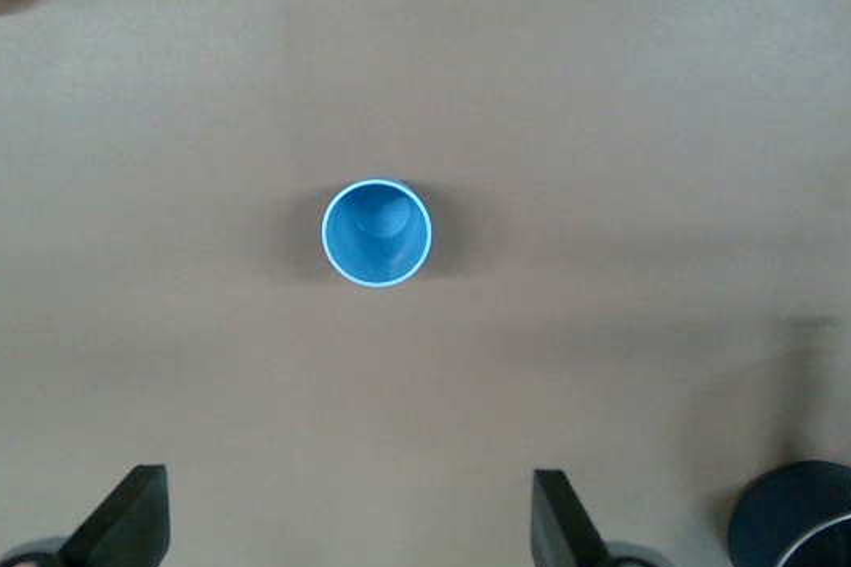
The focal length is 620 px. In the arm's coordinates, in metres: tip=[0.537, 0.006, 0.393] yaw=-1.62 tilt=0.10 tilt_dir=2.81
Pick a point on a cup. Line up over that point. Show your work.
Cup: pixel (377, 225)
Where the gripper would land: (392, 233)
Error right in the picture ≈ -0.012 m
Error up in the picture ≈ 0.007 m
Picture right, in the arm's axes = (cos(yaw), sin(yaw)) = (cos(-1.62), sin(-1.62)) = (-0.049, -0.999)
Picture up, in the arm's axes = (-sin(yaw), cos(yaw)) = (0.999, -0.049)
Move = error right * picture right + error up * picture up = -0.012 * (-0.049, -0.999) + 0.007 * (0.999, -0.049) = (0.008, 0.012) m
Target = tip + move = (0.537, 0.006) + (0.008, 0.012) = (0.545, 0.018) m
Length of the move = sqrt(0.008^2 + 0.012^2) = 0.014 m
Lined up already (within 0.02 m)? 0.014 < 0.02, so yes
